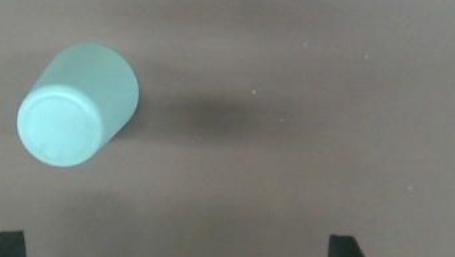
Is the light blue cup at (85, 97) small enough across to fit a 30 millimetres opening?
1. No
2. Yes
1.
